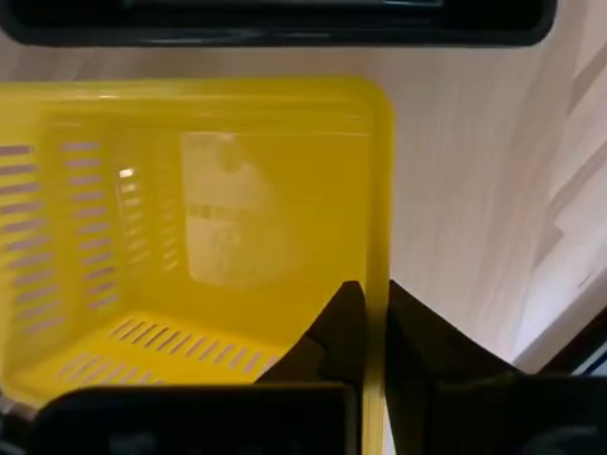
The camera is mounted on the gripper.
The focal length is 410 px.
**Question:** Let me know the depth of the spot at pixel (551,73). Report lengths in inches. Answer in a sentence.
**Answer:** Relative to the camera, the spot at pixel (551,73) sits at a depth of 7.4 inches.

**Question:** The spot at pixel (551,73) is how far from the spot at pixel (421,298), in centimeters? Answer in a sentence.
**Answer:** Taking depth into account, the spot at pixel (421,298) and the spot at pixel (551,73) are 13.1 centimeters apart.

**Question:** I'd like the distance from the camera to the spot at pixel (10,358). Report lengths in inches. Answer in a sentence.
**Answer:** The estimated depth of the spot at pixel (10,358) from the camera is 6.4 inches.

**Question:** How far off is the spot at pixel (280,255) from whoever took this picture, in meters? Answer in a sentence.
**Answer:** The camera sees the spot at pixel (280,255) at a depth of 0.196 meters.

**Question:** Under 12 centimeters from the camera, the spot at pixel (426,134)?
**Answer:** nope

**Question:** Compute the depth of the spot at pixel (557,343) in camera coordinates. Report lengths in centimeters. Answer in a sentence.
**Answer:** The distance from the camera to the spot at pixel (557,343) is 29.7 centimeters.

